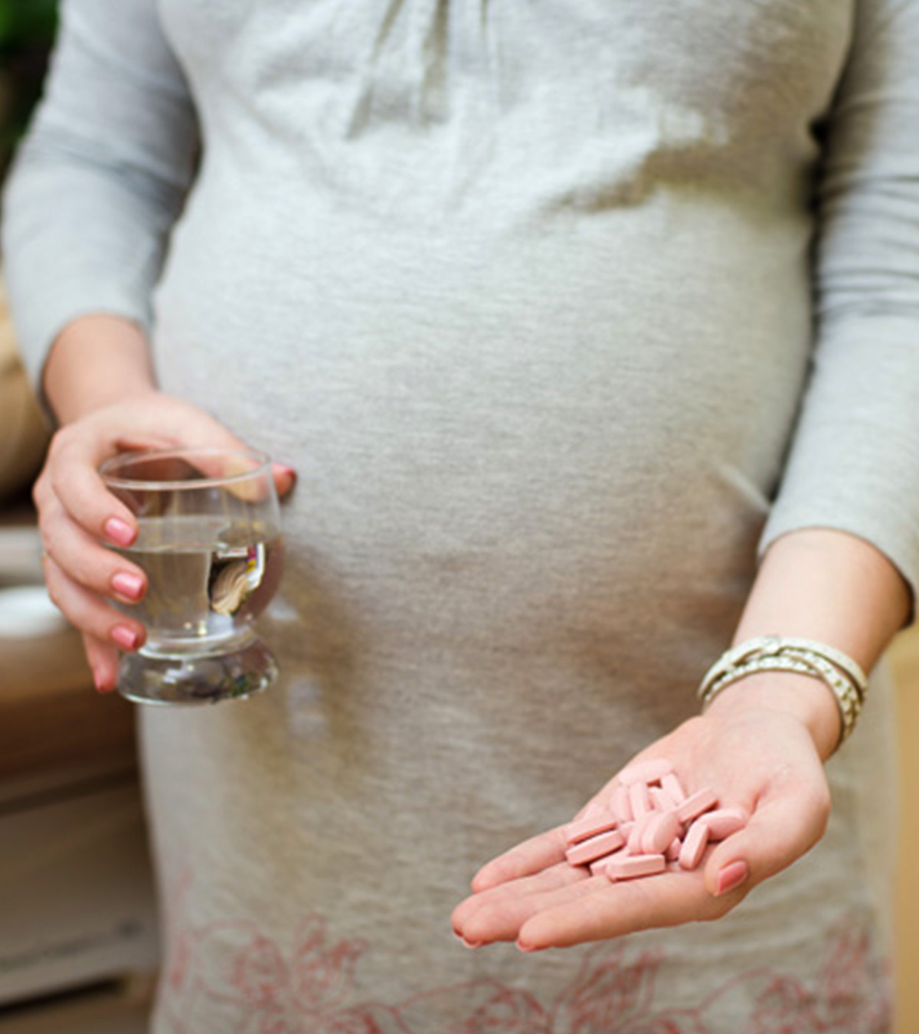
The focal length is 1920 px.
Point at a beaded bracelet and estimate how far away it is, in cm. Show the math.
Pixel: (798, 663)
Edge pixels: (715, 661), (866, 684)
Size in the image = √((866 - 715)² + (684 - 661)²) = 153 px
True size ≈ 5.6 cm
Depth = focal length × true size / size in the image = 1920 × 5.6 / 153 = 70.3 cm
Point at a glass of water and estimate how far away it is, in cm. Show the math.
Pixel: (198, 570)
Edge pixels: (198, 449), (201, 701)
Size in the image = √((201 - 198)² + (701 - 449)²) = 252 px
True size ≈ 9.5 cm
Depth = focal length × true size / size in the image = 1920 × 9.5 / 252 = 72.4 cm
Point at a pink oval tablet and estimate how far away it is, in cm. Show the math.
Pixel: (594, 848)
Edge pixels: (567, 858), (623, 836)
Size in the image = √((623 - 567)² + (858 - 836)²) = 60 px
True size ≈ 2.0 cm
Depth = focal length × true size / size in the image = 1920 × 2.0 / 60 = 64.0 cm
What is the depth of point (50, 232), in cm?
88.7
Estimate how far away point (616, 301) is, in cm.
75.5
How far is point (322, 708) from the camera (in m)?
0.793
